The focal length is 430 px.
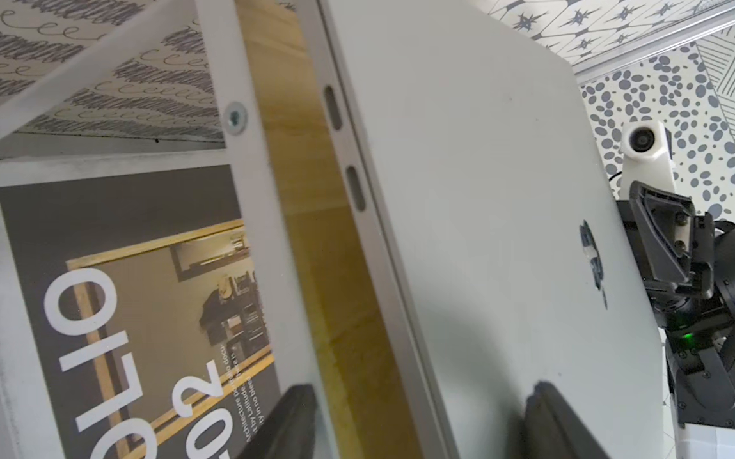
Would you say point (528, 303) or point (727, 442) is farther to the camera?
point (727, 442)

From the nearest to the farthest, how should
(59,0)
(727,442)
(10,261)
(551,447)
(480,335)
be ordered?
(551,447) → (480,335) → (10,261) → (59,0) → (727,442)

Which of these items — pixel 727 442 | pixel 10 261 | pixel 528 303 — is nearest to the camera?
pixel 528 303

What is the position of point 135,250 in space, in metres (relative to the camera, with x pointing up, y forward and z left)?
(-0.007, 0.217, 0.105)

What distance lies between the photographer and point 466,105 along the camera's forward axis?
125 mm

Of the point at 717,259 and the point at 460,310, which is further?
the point at 717,259

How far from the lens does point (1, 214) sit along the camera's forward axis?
0.179m

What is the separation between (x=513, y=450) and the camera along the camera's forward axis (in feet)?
0.330

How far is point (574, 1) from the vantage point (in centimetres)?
40.8

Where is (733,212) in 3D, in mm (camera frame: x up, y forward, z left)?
(22, 604, -568)

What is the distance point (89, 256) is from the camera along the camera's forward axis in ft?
0.656

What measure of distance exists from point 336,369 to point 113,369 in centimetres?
13.6

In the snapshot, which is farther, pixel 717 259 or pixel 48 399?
pixel 717 259

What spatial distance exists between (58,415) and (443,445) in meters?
0.160

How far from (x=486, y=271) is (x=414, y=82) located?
0.161 ft

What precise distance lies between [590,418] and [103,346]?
0.620 ft

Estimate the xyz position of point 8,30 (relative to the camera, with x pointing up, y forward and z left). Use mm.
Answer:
(103, 248, 193)

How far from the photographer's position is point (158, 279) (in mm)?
222

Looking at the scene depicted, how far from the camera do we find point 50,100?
0.515ft

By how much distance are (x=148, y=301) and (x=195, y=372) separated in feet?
0.127

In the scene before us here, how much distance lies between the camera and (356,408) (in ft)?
0.353

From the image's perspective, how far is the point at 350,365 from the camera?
0.109m

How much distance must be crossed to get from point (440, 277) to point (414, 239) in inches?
0.42
